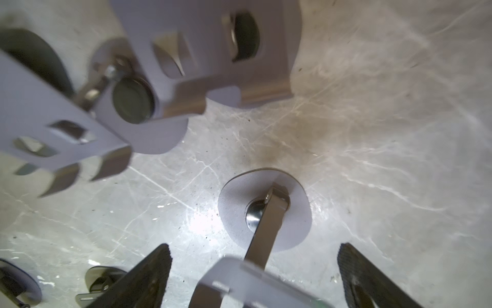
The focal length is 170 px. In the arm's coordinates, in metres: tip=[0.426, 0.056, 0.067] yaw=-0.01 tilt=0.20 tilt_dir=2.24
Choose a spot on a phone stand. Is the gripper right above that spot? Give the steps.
Phone stand: pixel (266, 213)
Going straight down, the gripper lands at: (257, 215)
Error right in the image ≈ 0.007 m
Error up in the image ≈ 0.001 m
Image right, in the arm's axes = (cos(yaw), sin(yaw)) = (cos(-0.01), sin(-0.01)) = (1.000, -0.010)
Image up, in the arm's axes = (-sin(yaw), cos(yaw)) = (0.010, 1.000)
Move = error right × image right + error up × image up = 0.007 × (1.000, -0.010) + 0.001 × (0.010, 1.000) = (0.007, 0.001) m
New position = tip + move = (0.426, 0.056) + (0.007, 0.001) = (0.433, 0.057) m
Distance to move = √(0.007² + 0.001²) = 0.007 m
Lined up (within 0.02 m)? 0.007 < 0.02, so yes
